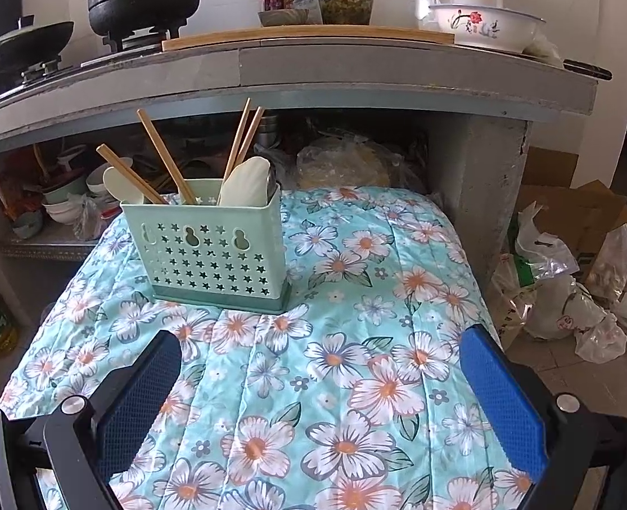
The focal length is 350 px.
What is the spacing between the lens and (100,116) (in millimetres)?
500

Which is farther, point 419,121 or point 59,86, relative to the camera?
point 419,121

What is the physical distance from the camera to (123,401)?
0.074 meters

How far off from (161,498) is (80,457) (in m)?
0.254

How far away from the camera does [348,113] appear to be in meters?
0.919

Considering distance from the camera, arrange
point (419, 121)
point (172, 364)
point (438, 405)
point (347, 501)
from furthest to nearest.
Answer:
point (419, 121), point (438, 405), point (347, 501), point (172, 364)

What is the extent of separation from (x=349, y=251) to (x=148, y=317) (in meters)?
0.280

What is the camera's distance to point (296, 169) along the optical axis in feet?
2.403

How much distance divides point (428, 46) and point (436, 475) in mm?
518

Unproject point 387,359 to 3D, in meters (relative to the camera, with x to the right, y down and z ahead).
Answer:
(0.076, 0.108, 0.340)

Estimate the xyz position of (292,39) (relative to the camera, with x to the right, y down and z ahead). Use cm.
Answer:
(-3.0, -29.9, 41.4)

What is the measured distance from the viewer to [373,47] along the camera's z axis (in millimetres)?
418

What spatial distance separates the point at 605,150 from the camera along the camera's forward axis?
3.332 ft

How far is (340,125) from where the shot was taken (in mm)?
900

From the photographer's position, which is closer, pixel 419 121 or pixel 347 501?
pixel 347 501

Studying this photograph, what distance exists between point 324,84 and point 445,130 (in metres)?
0.339

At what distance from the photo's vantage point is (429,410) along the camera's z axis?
11.25 inches

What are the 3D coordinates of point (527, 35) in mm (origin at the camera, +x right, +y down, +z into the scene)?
(360, -361, 408)

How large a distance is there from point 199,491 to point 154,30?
91.5 centimetres

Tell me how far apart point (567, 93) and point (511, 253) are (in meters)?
0.457

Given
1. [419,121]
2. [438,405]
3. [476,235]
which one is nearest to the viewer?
[438,405]

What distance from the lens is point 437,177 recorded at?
2.443 feet

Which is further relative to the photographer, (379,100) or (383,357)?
(379,100)
